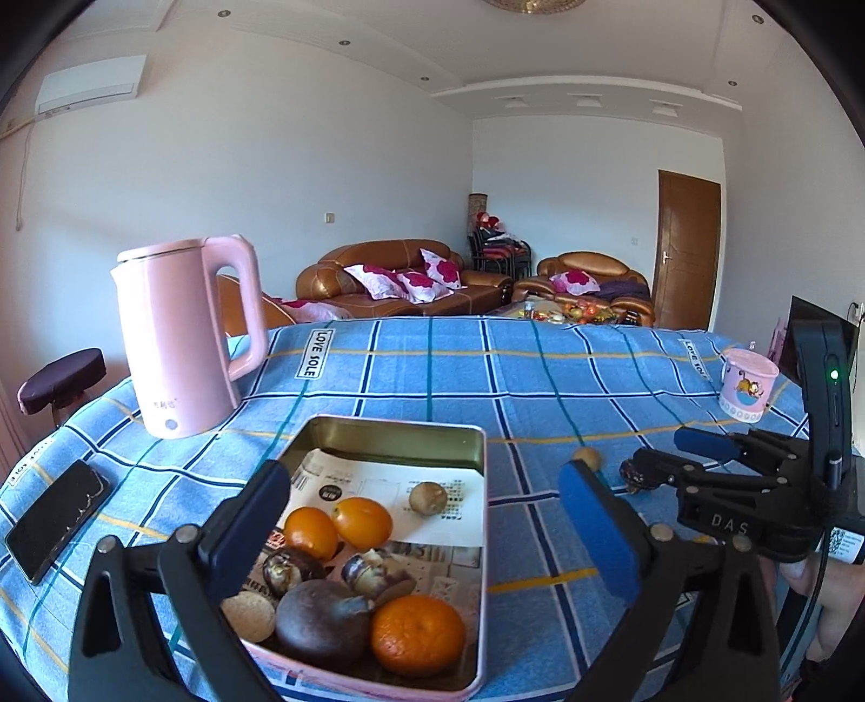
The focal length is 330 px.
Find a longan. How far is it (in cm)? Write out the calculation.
Pixel: (426, 497)
Opposite edges: (408, 499), (447, 499)
Apparent size = 447 - 408 = 39 px
Real size ≈ 2.8 cm
Distance from the camera = focal length * real size / apparent size = 330 * 2.8 / 39 = 23.7 cm
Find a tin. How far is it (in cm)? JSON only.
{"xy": [399, 432], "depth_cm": 26.9}
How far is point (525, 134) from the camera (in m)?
3.465
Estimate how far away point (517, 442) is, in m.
0.305
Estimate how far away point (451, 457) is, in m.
0.275
